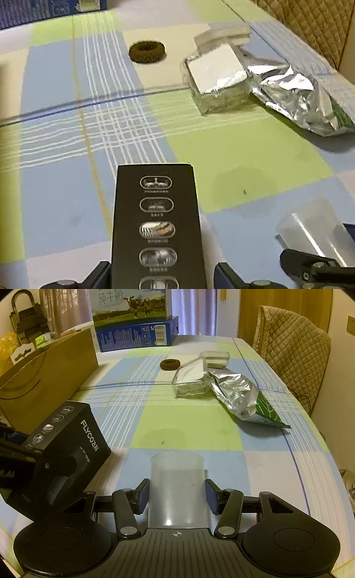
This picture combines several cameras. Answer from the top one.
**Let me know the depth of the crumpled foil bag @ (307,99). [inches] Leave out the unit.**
13.1

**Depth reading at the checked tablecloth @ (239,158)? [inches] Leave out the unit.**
12.0

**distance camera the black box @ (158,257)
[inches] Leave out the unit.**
5.4

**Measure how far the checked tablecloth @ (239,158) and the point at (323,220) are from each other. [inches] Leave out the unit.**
4.2

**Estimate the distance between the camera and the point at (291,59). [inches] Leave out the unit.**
18.2

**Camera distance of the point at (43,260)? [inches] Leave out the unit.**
8.5

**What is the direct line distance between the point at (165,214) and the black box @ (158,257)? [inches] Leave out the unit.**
1.0

